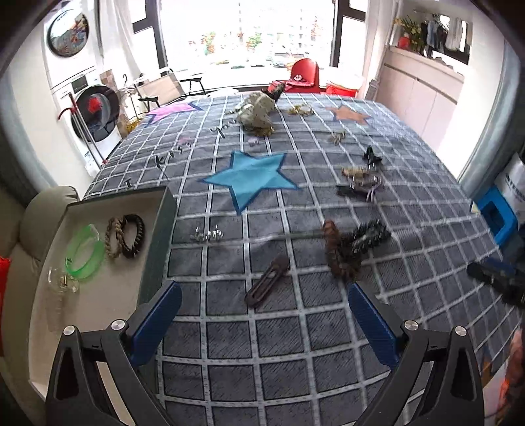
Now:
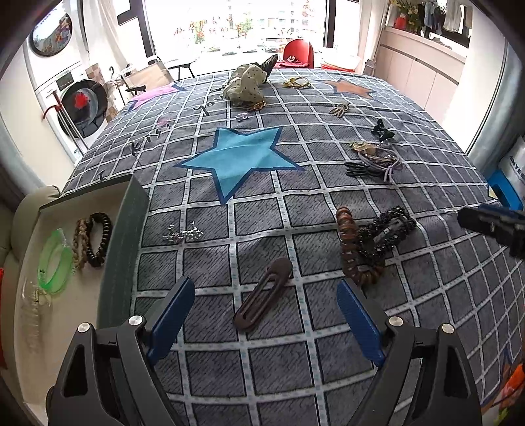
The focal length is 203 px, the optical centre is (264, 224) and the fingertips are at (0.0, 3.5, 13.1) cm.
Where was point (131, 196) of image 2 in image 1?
[165, 204]
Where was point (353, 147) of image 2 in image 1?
[344, 172]
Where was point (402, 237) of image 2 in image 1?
[376, 243]
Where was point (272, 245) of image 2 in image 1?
[275, 246]
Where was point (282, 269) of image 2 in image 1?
[282, 263]
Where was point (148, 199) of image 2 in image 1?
[176, 206]
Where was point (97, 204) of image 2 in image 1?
[130, 207]
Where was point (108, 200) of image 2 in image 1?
[141, 204]
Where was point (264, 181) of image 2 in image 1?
[271, 197]
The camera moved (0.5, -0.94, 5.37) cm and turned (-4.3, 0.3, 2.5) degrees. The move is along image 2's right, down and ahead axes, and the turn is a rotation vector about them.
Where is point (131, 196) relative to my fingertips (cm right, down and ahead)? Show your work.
Same point in image 1: (165, 204)
Lens distortion: too large to triangulate
Depth ≈ 14.7 cm
Right of the camera ≈ -11.5 cm
Down from the camera ≈ -2.4 cm
Offset = (right, down, depth) - fingertips = (-11.5, -2.4, 14.7) - (0.0, 3.5, 13.1) = (-11.5, -5.9, 1.6) cm
Is that point where the fingertips would close? no
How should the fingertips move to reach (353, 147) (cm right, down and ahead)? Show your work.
Same point in image 1: (344, 172)
Lens distortion: too large to triangulate
Depth ≈ 20.8 cm
Right of the camera ≈ 10.4 cm
Down from the camera ≈ -9.0 cm
Offset = (right, down, depth) - fingertips = (10.4, -9.0, 20.8) - (0.0, 3.5, 13.1) = (10.4, -12.5, 7.7) cm
Is that point where the fingertips would close? no
